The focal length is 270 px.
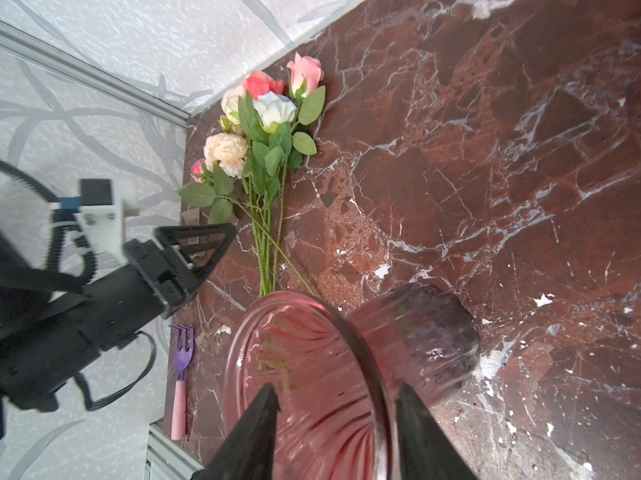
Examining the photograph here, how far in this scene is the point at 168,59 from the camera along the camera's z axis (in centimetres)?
57.6

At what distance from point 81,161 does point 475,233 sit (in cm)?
76.0

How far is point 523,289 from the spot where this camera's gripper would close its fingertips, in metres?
0.235

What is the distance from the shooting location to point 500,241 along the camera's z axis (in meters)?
0.256

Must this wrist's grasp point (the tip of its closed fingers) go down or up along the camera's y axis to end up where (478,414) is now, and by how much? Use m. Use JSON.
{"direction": "down", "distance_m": 0.106}

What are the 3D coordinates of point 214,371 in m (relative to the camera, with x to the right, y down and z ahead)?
(-0.202, 0.236, 0.527)

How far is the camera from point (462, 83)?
0.296 meters

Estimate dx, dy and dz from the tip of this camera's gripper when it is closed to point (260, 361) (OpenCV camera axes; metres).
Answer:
(-0.036, 0.012, 0.057)

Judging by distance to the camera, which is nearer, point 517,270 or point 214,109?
point 517,270

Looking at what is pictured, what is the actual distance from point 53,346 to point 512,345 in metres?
0.384

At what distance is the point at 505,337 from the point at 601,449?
0.093 meters

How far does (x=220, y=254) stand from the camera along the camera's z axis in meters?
0.303

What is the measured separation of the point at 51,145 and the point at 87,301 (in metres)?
0.526

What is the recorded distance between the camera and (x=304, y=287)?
1.341 feet

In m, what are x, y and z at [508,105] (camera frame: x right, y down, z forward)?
(0.190, -0.127, 0.265)

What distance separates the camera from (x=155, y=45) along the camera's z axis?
54.5 centimetres

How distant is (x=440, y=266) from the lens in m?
0.289

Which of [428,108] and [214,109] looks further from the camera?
[214,109]

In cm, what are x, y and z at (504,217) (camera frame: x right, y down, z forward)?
(18.0, -2.1, 25.6)

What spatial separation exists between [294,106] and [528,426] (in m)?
0.449

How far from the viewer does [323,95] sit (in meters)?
0.402

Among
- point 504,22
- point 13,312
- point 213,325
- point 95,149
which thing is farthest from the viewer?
point 95,149

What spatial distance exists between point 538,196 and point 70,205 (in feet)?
1.423

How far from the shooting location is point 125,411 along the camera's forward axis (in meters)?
0.634

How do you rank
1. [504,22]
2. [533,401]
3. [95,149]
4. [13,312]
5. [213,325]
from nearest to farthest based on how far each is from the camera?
1. [13,312]
2. [533,401]
3. [504,22]
4. [213,325]
5. [95,149]

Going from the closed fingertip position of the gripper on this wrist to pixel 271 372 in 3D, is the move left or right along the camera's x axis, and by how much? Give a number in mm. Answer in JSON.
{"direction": "left", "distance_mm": 30}

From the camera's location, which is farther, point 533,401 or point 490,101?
point 490,101
